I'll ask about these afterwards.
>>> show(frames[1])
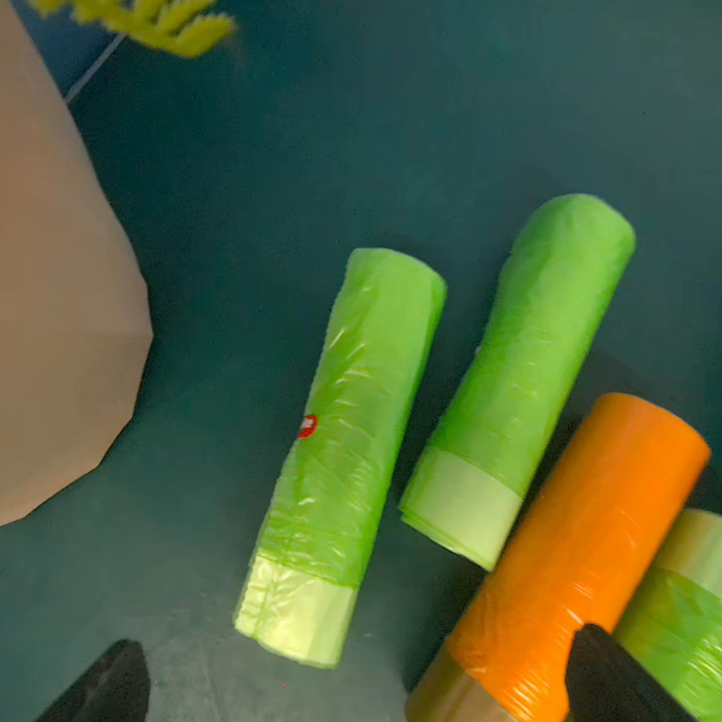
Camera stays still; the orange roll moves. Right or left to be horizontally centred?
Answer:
Left
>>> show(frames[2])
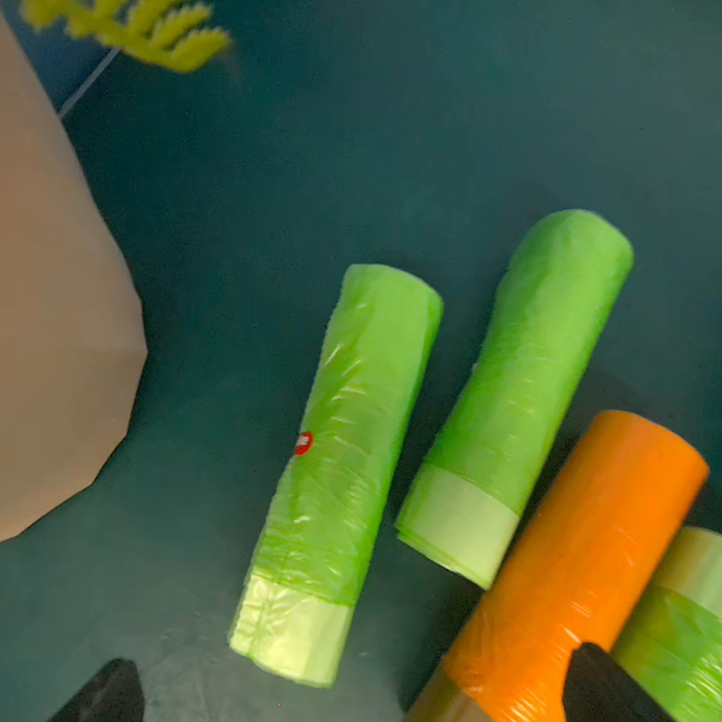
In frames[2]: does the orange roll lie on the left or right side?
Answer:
Right
